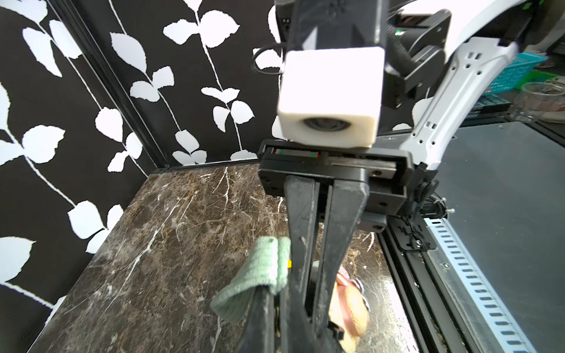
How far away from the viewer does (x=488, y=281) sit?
36.1 centimetres

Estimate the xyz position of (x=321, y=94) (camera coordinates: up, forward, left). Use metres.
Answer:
(0.024, 0.065, -0.014)

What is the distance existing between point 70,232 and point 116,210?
127mm

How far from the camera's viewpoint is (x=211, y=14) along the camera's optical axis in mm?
510

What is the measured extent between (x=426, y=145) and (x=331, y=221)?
33.2 centimetres

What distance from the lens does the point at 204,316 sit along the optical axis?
0.38 metres

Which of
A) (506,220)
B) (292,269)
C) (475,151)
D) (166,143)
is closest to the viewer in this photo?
(292,269)

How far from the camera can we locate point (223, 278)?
0.43 metres

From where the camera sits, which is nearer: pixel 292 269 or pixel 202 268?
pixel 292 269

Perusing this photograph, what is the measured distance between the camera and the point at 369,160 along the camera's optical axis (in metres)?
0.12

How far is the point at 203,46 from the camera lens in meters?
0.56

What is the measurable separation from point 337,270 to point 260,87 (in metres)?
0.61

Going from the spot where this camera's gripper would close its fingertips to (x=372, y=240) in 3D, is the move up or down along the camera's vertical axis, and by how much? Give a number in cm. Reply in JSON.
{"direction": "down", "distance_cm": 9.6}

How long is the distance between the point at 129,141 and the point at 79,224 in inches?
11.05

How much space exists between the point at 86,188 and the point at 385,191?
0.70m

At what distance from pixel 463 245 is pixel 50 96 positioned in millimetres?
969

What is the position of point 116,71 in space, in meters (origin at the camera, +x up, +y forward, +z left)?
(0.283, 0.598, 0.487)

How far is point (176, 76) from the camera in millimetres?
607

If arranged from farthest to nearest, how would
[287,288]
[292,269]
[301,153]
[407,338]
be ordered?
[407,338] → [301,153] → [292,269] → [287,288]

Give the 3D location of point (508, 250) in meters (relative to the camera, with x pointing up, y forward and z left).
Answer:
(-0.147, 0.392, -0.458)

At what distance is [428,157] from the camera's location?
1.126 feet

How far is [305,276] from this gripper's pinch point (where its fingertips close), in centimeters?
1.6

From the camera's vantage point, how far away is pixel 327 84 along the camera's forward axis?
64 millimetres

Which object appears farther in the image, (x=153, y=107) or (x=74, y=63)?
(x=153, y=107)

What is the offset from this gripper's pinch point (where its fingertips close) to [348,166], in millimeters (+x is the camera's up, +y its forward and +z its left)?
(53, 25, -43)

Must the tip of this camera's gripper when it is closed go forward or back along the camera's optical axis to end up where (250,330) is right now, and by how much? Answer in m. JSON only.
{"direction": "back", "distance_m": 0.035}

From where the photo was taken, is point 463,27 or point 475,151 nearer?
point 463,27
